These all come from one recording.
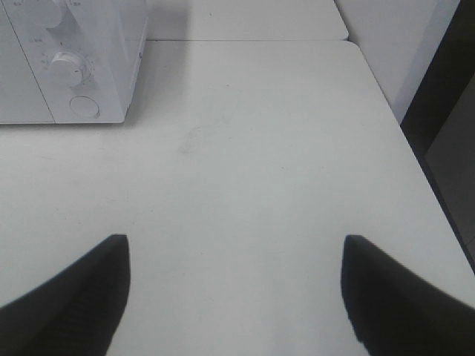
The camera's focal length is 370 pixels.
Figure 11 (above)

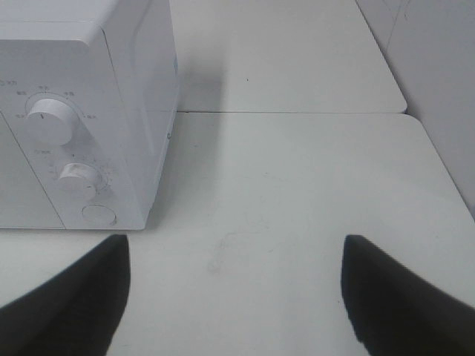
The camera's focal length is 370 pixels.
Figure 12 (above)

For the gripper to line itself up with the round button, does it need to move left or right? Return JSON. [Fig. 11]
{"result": "left"}
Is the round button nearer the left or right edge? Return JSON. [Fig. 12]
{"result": "left"}
